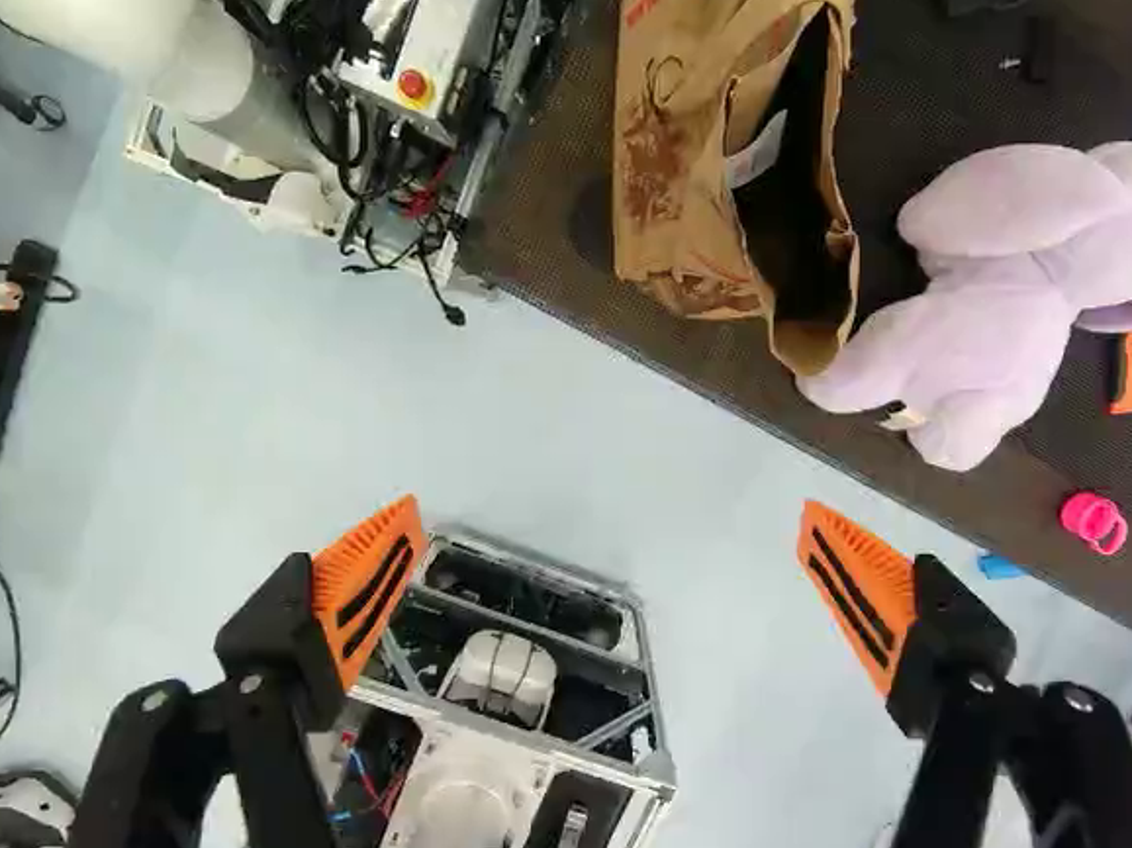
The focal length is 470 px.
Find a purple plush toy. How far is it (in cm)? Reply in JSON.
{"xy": [1038, 239], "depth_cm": 34.2}
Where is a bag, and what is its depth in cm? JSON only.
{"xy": [753, 79], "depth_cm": 17.2}
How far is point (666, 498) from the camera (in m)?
1.22
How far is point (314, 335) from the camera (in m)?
1.10
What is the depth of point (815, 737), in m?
1.35
